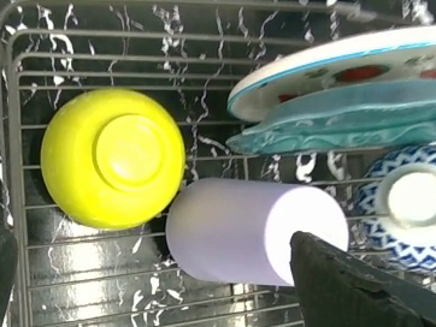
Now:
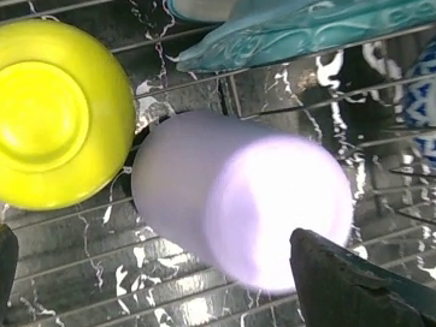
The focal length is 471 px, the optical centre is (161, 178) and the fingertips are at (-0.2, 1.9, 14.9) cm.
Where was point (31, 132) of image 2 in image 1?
[128, 164]
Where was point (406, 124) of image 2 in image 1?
[358, 214]
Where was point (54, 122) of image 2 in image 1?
[145, 159]
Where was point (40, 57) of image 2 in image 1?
[143, 113]
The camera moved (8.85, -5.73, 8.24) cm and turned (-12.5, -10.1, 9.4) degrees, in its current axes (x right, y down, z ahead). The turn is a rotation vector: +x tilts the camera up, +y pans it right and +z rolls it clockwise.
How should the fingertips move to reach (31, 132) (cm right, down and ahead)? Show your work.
In image 1: (128, 164)
Lens distortion: small
Corrected for the turn = (128, 164) rotated by (12.5, 10.1, -9.4) degrees = (201, 58)
Disparity in x = 201 - 31 = 170 px
Pixels from centre = 201 - 161 = 40 px
Depth = (focal length * move right - pixels from centre * move ahead) / disparity = (471 * 8.85 - 40 * 8.24) / 170 = (4168.35 - 329.6) / 170 = 3838.75 / 170 = 22.6 cm
Right of the camera = (x - centre x) * depth / focal length = (31 - 161) * 22.6 / 471 = -6.2 cm
Down from the camera = (y - centre y) * depth / focal length = (132 - 178) * 22.6 / 471 = -2.2 cm
Offset = (right, down, depth) - fingertips = (-6.2, -2.2, 22.6) - (-0.2, 1.9, 14.9) = (-6.0, -4.1, 7.7) cm
Between the fingers? no
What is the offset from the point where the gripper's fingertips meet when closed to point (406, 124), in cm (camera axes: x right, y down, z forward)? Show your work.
In image 1: (358, 214)
Lens distortion: small
Corrected for the turn = (358, 214) rotated by (12.5, 10.1, -9.4) degrees = (463, 65)
Disparity in y = 65 - 124 = -59 px
Pixels from centre = 65 - 178 = -113 px
Depth = (focal length * move down - pixels from centre * move ahead) / disparity = (471 * (-5.73) - (-113) * 8.24) / (-59) = (-2698.83 - (-931.12)) / (-59) = -1767.71 / (-59) = 30.0 cm
Right of the camera = (x - centre x) * depth / focal length = (406 - 161) * 30.0 / 471 = 15.6 cm
Down from the camera = (y - centre y) * depth / focal length = (124 - 178) * 30.0 / 471 = -3.4 cm
Offset = (right, down, depth) - fingertips = (15.6, -3.4, 30.0) - (-0.2, 1.9, 14.9) = (15.8, -5.3, 15.1) cm
Between the fingers? no
